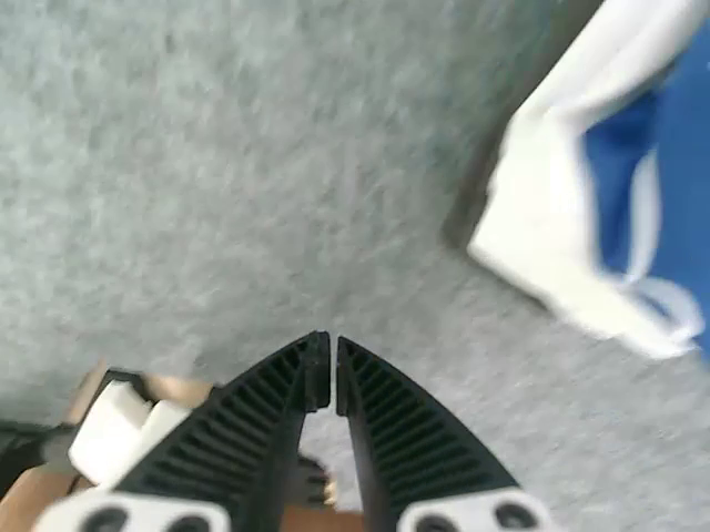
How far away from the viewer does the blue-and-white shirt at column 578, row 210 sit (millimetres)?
120 millimetres.

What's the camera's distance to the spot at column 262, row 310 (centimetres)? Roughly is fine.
22 centimetres.

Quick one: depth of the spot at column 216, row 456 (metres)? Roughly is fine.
0.09 metres.

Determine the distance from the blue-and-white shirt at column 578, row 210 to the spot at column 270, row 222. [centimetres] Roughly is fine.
12 centimetres.

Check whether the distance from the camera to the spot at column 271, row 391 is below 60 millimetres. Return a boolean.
False

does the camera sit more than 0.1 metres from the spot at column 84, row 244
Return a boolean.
True

